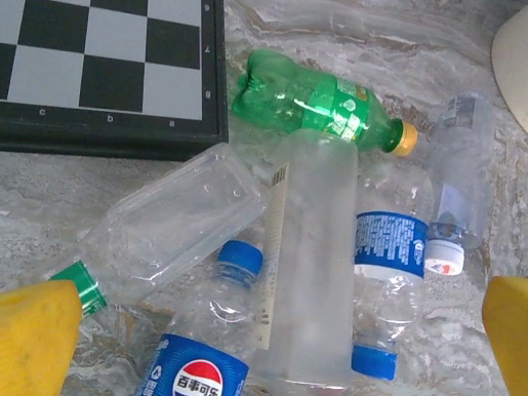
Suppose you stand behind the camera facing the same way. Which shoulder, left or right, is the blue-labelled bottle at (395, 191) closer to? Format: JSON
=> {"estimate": "right"}
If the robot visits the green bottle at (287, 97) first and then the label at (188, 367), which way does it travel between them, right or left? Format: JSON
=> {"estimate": "left"}
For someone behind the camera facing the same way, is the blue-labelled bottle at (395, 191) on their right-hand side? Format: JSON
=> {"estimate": "yes"}
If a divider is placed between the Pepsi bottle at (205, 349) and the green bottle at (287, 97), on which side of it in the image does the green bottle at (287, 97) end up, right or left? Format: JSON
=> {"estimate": "right"}
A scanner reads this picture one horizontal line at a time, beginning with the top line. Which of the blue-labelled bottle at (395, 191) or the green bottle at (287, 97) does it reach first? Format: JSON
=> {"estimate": "the green bottle"}
